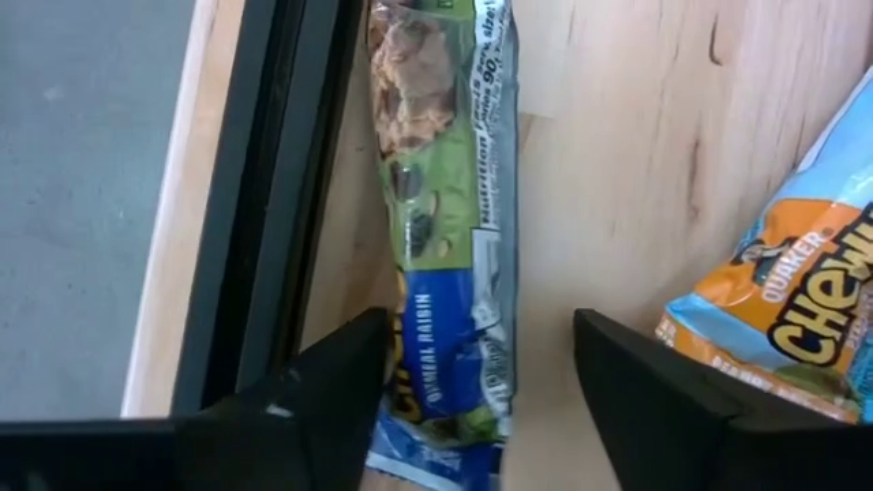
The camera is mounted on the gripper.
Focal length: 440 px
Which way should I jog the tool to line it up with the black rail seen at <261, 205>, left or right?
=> left
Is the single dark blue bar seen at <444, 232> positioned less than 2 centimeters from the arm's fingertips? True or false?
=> false
